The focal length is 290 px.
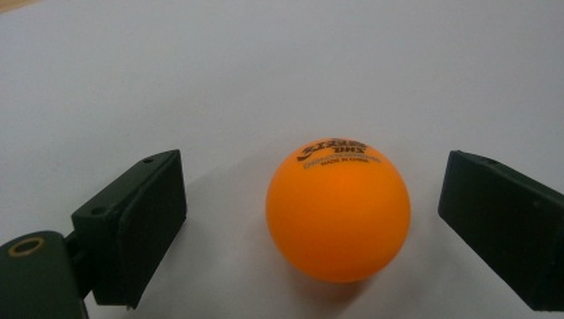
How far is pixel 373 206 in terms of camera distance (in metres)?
0.070

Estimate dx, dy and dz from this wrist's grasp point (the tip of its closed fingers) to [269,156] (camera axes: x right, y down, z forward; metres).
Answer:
(-0.015, -0.003, 0.004)

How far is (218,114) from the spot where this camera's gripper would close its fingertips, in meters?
0.044

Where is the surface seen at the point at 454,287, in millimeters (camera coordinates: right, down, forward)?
(58, 43, 96)

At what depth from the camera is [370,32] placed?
0.512 ft

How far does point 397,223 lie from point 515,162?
0.287 feet

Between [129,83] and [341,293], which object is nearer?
[341,293]

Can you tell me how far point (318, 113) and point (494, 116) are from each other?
0.274 ft

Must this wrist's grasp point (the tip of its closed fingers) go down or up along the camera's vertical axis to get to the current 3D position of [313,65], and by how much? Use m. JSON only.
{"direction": "up", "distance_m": 0.048}

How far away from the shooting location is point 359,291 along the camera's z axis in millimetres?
94

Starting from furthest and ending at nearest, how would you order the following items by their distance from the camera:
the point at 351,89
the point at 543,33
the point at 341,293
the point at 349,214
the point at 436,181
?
1. the point at 543,33
2. the point at 351,89
3. the point at 436,181
4. the point at 341,293
5. the point at 349,214

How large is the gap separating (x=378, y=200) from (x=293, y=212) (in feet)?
0.069

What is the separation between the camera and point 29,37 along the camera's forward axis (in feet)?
0.452

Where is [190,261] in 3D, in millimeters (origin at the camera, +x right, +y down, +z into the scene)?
(-30, 33, 95)

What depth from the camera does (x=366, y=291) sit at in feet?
0.308

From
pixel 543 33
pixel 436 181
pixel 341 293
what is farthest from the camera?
pixel 543 33

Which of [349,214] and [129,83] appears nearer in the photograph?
[349,214]

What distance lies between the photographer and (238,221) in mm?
102

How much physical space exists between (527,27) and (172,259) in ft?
0.731

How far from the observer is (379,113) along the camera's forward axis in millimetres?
130

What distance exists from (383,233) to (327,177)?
0.066 ft

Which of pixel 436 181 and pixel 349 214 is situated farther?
pixel 436 181

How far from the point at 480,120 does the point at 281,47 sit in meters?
0.101

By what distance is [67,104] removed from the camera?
0.121 metres

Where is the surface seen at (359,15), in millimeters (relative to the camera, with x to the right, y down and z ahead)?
(44, -82, 162)

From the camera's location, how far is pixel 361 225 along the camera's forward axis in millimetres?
69

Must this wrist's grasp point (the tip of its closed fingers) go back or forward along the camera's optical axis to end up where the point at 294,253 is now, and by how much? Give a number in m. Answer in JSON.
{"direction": "back", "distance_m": 0.036}
